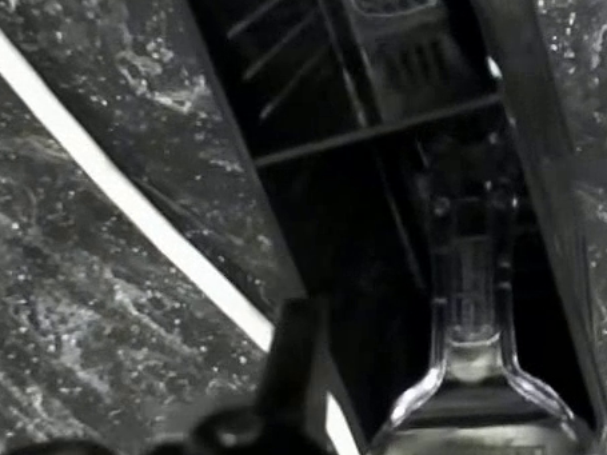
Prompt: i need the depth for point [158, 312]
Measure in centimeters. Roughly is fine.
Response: 38 cm

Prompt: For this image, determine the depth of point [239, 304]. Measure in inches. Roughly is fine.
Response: 15 in

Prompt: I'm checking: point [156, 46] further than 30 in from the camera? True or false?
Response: false

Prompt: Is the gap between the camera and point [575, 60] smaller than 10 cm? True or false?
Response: false

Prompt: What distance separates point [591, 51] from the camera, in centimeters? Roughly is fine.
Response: 31 cm

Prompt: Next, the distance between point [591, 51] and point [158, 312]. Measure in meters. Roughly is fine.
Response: 0.19 m

